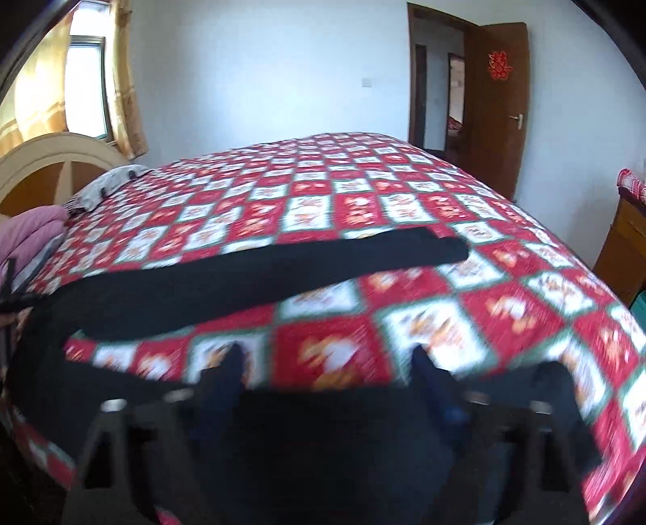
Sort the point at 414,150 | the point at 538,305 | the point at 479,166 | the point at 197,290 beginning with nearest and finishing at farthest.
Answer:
the point at 538,305
the point at 197,290
the point at 414,150
the point at 479,166

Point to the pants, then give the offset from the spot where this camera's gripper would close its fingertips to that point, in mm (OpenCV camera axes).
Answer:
[242,275], offset (-110, -40, 187)

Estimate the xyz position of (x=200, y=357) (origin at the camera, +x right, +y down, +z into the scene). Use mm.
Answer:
(-126, 80, 219)

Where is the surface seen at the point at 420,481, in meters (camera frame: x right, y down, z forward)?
(0.063, 0.135, 0.114)

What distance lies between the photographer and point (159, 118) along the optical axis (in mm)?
1631

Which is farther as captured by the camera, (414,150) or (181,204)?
(414,150)

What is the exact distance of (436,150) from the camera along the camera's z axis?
11.735 ft

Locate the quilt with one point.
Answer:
(363, 202)

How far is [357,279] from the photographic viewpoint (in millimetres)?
291

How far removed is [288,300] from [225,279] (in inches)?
4.12

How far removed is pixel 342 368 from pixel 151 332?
0.782 ft

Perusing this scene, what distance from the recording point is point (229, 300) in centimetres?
28.0

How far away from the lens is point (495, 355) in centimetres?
17.2

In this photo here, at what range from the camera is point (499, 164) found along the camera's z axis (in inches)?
72.32

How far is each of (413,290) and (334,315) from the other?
9.1cm

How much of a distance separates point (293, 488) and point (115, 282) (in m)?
0.42

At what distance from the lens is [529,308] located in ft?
0.65

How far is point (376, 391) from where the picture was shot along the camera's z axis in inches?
6.89

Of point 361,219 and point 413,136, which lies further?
point 413,136
